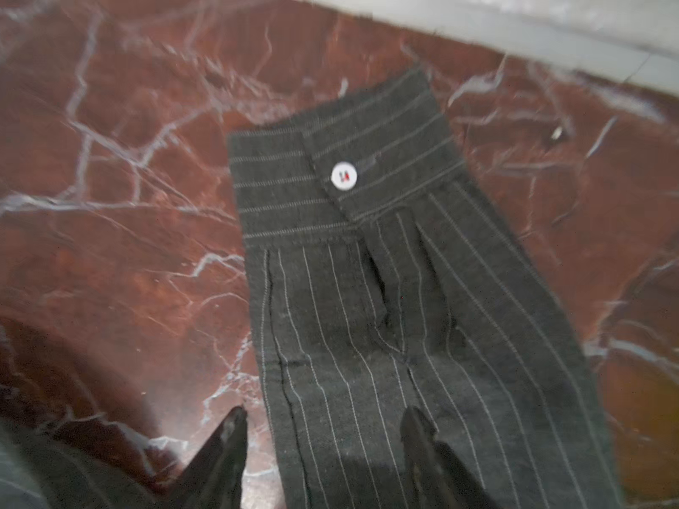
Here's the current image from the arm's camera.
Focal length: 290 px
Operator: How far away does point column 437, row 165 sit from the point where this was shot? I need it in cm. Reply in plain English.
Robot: Point column 437, row 165 sits about 14.0 cm away.
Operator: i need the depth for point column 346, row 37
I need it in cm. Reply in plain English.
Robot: Roughly 14.3 cm.
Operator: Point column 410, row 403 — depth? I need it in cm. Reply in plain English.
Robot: It's roughly 13.5 cm from the lens.
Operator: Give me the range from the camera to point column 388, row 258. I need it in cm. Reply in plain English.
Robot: It's about 13.7 cm away.
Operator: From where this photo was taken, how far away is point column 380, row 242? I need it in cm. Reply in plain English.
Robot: The depth is 13.7 cm.
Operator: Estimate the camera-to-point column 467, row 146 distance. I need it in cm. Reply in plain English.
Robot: Roughly 14.2 cm.
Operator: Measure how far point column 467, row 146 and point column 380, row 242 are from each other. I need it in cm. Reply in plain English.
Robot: Around 6.0 cm, point to point.
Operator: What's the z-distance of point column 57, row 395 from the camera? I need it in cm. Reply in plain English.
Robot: Its depth is about 13.2 cm.
